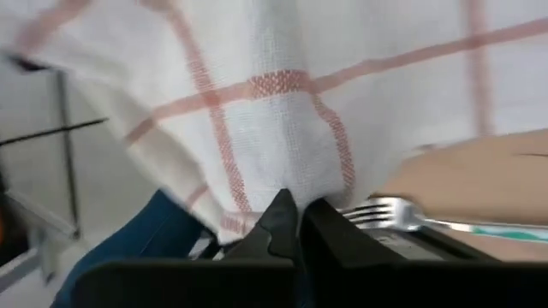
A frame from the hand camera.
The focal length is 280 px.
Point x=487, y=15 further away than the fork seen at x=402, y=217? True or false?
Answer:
false
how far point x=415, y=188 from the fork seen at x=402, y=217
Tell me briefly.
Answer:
Around 0.024 m.
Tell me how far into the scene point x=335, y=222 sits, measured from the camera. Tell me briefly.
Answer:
0.074 m, roughly.
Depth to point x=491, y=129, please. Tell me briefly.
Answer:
Approximately 0.155 m.
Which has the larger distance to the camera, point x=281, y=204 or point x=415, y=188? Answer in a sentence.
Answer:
I think point x=415, y=188.
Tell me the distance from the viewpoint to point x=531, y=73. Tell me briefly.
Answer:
0.138 m or so.
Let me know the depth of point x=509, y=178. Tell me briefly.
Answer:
0.165 m or so.
